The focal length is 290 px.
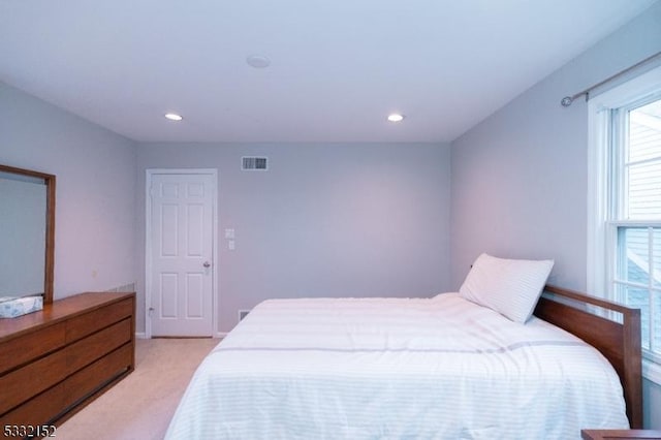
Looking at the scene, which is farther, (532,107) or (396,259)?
(396,259)

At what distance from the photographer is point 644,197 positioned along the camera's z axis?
1475 mm

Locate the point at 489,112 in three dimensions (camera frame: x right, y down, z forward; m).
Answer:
(1.42, -0.96, 2.62)

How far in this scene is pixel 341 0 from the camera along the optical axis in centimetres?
131

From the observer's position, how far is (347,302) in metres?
2.54

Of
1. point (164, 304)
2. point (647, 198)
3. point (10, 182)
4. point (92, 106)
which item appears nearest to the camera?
point (647, 198)

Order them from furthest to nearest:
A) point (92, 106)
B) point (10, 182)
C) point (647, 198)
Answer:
point (92, 106), point (10, 182), point (647, 198)

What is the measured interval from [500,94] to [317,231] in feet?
7.42

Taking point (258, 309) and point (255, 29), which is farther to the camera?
point (258, 309)

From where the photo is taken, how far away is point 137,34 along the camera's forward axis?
1.54 metres

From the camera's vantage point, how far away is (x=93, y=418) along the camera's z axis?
6.81 ft

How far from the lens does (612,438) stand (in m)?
1.10

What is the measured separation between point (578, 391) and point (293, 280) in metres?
2.74

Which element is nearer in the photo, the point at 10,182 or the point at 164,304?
the point at 10,182

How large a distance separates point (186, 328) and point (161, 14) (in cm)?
328

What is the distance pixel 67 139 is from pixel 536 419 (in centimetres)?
383

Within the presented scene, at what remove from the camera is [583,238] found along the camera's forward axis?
172 cm

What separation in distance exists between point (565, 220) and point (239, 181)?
315cm

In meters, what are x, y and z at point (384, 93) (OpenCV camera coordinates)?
(0.41, -0.96, 2.23)

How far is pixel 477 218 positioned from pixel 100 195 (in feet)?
12.5

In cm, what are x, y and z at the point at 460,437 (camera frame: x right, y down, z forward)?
(57, 96, 129)

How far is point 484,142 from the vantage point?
2.80m

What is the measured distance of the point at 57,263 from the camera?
251 cm
